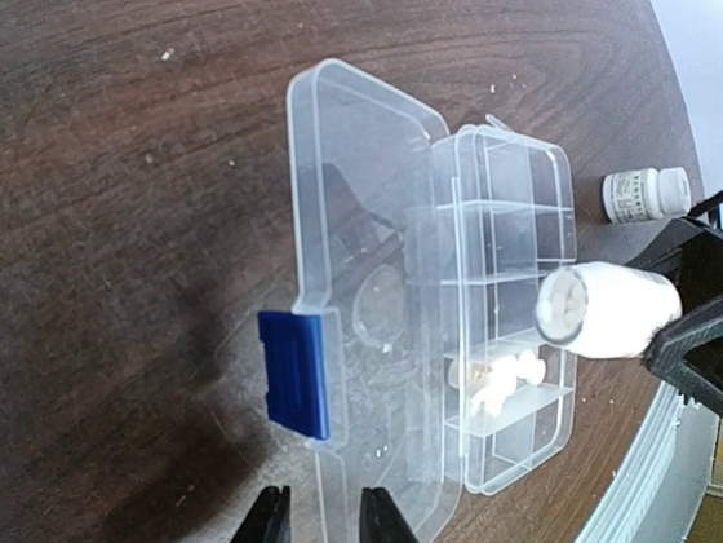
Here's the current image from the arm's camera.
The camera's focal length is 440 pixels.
Q: Suppose someone nudged the small bottle at pixel <647, 194> closer to the gripper. In the camera's view, would it shift left or right?
A: left
Q: Which direction, left or right in the image, do you nudge the blue latch to move it farther from the small bottle at pixel <647, 194>?
A: left
Q: In which direction, rightward or leftward from the camera, would a sideways sweep of the white bottle at pixel <600, 310> bring it into contact with the blue latch?
A: leftward
Q: Which of the blue latch or the small bottle at pixel <647, 194> has the larger y coordinate if y increases downward in the image?
A: the blue latch
Q: If y increases upward from the bottom of the image, is the y of the round white cap at pixel <675, 191> minus the y of the white bottle at pixel <600, 310> negative or positive?
A: positive
